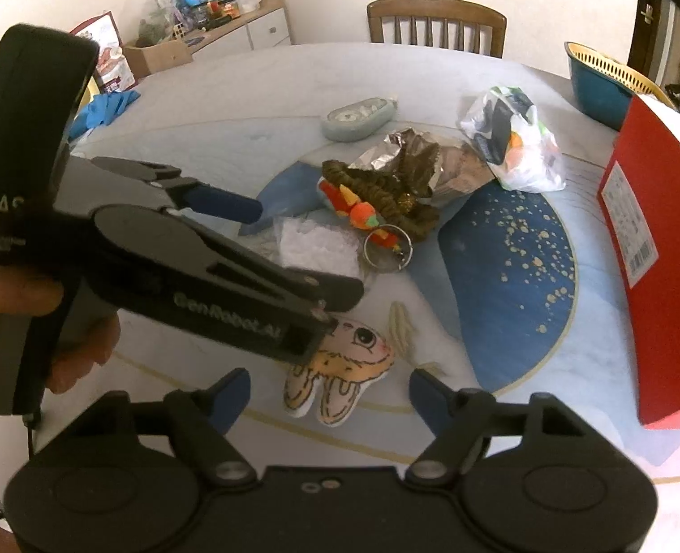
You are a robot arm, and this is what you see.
Point column 189, row 453 appears at a camera distance of 6 cm.
Going straight from point column 353, row 133 to point column 189, row 453 covers 29 cm.
Point column 353, row 133 has a depth from the camera of 29 cm.
The distance from point column 577, row 426 to point column 498, row 88 is 30 cm.
In the real scene, point column 348, row 434 and point column 429, row 242 are separated by 13 cm, point to point.
Looking through the camera, point column 498, row 88 is about 25 cm away.
